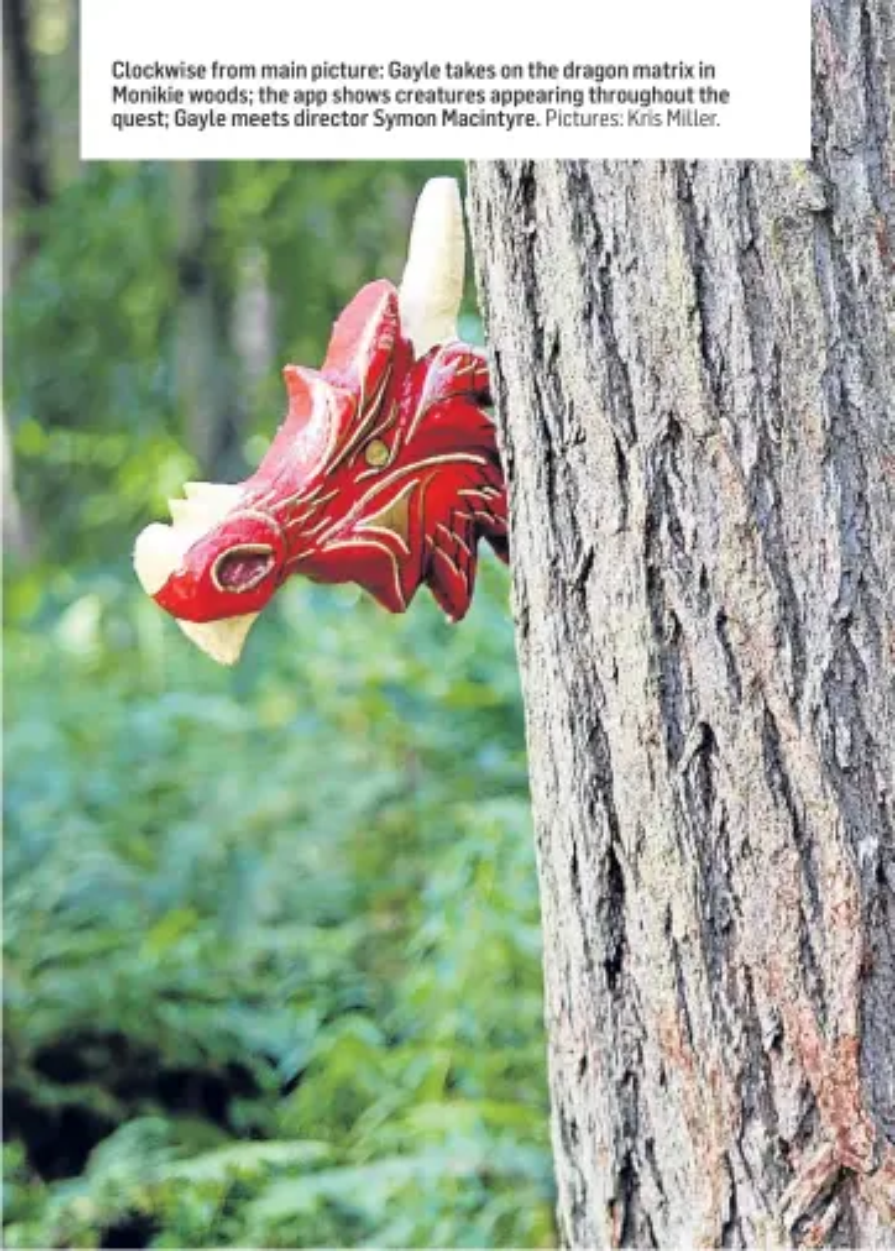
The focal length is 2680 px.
### How far do you reckon the dragon sculpture located at x=352, y=466 is from the dragon horn located at x=433, y=268?
A. 0.16 meters B. 0.25 meters C. 0.10 meters
A.

### wondering how long the dragon horn located at x=433, y=268 is
A. 0.08 meters B. 0.13 meters C. 0.20 meters
B.

### Determine whether the dragon horn located at x=433, y=268 is wider than 0.02 meters.
A. No B. Yes
B.

